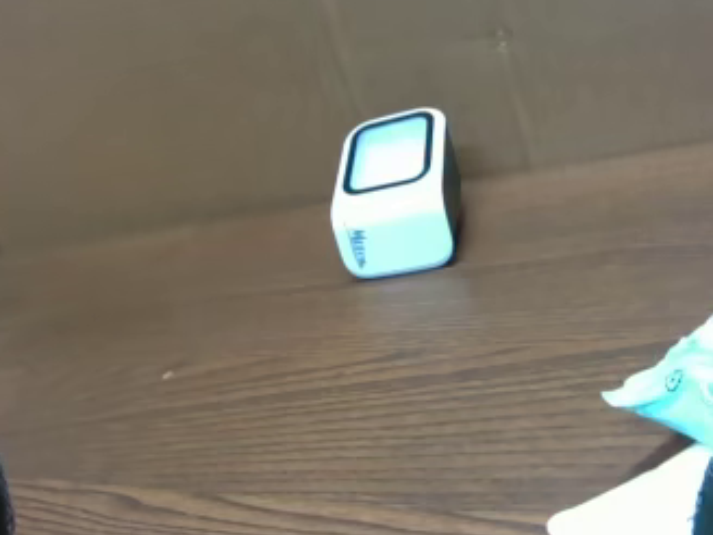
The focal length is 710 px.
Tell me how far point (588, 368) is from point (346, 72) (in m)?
0.388

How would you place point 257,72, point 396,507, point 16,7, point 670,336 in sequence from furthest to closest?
point 16,7
point 257,72
point 670,336
point 396,507

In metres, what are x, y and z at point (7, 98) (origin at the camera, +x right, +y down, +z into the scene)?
(-0.429, -0.207, 0.850)

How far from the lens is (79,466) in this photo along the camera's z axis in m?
0.464

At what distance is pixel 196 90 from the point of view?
0.732 meters

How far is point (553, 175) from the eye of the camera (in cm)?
61.0

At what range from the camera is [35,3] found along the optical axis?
0.753 meters

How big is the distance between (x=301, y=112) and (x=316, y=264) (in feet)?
0.579

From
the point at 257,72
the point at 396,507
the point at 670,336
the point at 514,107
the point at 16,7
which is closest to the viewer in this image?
the point at 396,507

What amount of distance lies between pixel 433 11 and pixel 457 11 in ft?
0.069

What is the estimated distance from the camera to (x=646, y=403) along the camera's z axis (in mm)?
285

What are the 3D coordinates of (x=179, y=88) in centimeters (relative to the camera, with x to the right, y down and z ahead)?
(-18.9, -19.1, 74.1)

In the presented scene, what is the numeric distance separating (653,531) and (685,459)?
1.27 inches

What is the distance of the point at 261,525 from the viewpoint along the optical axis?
366 mm

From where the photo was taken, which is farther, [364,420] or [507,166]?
[507,166]

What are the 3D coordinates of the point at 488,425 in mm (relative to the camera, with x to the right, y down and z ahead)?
(69, 82, 375)

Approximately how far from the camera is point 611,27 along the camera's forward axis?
0.552 metres

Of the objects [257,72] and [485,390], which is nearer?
[485,390]

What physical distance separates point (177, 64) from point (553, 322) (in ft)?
1.612

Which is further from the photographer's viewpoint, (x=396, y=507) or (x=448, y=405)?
(x=448, y=405)

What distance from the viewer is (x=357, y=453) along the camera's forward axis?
1.277 ft

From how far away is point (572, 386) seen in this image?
378mm

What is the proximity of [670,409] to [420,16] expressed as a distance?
1.417 ft
